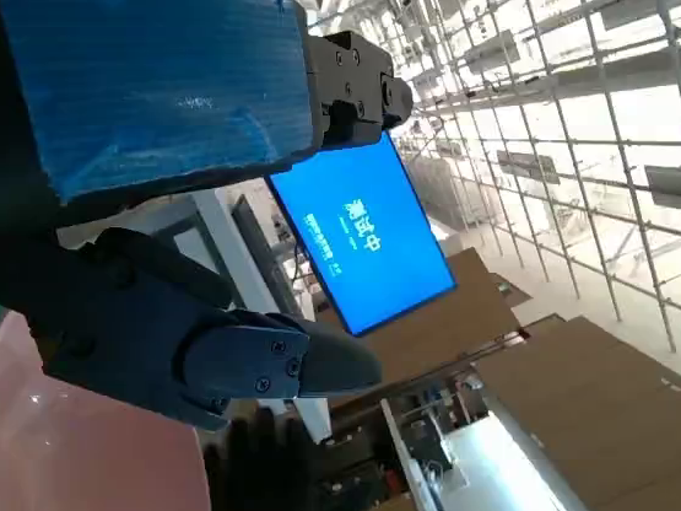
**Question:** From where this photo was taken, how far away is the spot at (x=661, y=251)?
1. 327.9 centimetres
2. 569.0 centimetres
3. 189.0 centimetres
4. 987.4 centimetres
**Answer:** 1

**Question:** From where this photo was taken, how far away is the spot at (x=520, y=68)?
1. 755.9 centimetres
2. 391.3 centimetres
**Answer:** 2

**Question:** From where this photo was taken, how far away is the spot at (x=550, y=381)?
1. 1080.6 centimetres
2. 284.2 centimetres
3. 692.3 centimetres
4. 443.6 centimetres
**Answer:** 2

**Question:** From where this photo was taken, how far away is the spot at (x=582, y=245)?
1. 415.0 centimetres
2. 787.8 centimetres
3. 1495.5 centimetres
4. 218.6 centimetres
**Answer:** 1

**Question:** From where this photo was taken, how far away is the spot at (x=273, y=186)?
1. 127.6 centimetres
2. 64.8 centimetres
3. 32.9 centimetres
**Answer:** 1

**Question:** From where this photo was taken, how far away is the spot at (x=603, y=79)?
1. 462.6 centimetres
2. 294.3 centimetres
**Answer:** 2

